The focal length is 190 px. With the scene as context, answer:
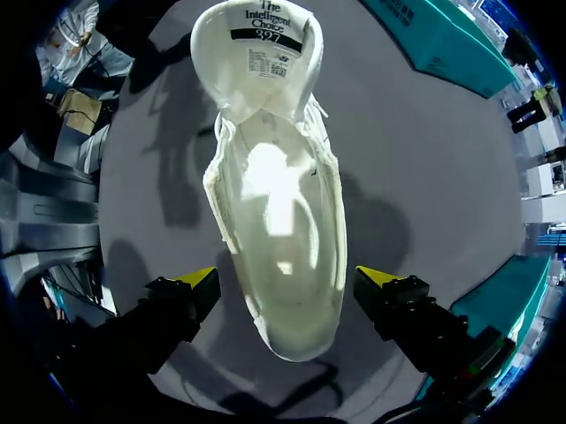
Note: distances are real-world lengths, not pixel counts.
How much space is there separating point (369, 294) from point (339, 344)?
6.85 inches

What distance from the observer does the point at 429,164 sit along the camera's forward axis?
0.20 metres

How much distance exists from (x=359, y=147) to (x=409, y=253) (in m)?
0.15

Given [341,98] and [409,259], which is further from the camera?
[341,98]

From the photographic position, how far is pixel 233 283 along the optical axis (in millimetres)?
200

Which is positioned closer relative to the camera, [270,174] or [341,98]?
[270,174]

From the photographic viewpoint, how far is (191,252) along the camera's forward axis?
0.20 m

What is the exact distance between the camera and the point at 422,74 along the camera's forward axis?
212 mm

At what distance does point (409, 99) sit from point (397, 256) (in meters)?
0.23

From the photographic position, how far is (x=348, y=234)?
0.20 metres

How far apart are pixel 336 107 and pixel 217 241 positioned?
22.2 cm

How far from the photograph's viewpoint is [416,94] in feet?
0.69

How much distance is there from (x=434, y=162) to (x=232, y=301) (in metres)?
0.33

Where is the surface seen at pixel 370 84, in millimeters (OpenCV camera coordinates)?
(123, -175, 214)

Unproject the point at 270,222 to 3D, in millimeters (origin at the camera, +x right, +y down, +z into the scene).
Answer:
(-17, 19, 190)

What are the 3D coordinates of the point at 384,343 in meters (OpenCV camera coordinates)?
(0.138, 0.198, 0.183)

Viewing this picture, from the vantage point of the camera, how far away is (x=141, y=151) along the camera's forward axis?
0.22 m

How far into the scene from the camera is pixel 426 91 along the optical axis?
0.21 metres

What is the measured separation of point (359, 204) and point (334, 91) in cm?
15.4

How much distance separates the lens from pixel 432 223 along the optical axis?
194 mm
